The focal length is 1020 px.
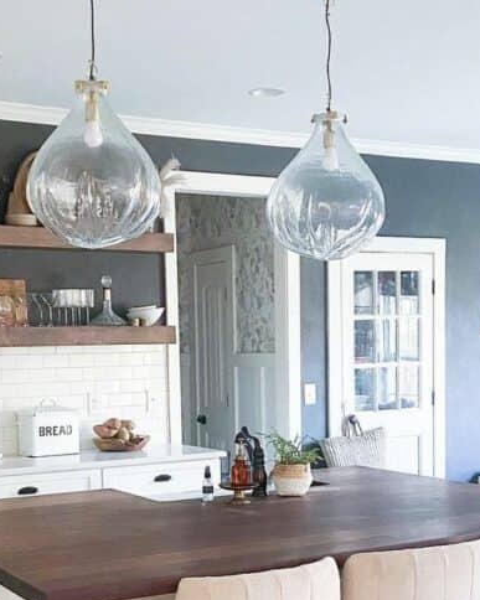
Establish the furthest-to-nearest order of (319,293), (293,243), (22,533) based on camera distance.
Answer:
(319,293)
(293,243)
(22,533)

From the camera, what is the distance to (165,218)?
226 inches

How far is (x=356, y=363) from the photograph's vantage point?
253 inches

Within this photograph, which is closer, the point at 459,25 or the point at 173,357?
the point at 459,25

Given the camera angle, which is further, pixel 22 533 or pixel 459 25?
pixel 459 25

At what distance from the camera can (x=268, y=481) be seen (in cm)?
360

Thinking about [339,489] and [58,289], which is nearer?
[339,489]

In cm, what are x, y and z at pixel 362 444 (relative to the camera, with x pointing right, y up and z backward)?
(68, -81, -564)

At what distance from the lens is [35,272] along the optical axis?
537cm

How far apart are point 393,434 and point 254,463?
3121 millimetres

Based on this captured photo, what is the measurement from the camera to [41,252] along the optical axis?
540 centimetres

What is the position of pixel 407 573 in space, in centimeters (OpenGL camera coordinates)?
(42, -68, -250)

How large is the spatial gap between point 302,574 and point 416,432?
4405 mm

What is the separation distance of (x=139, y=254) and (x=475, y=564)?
137 inches

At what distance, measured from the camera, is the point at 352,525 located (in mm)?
2945

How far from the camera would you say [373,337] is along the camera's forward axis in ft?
21.4

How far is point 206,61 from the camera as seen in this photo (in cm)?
456

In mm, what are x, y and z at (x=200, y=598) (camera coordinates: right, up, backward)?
(-88, -668, -2229)

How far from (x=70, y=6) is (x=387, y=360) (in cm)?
350

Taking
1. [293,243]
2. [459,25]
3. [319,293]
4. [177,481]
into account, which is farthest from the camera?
[319,293]

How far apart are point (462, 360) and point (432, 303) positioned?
0.46 meters

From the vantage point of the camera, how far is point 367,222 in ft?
11.2

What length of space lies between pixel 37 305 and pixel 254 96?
155cm
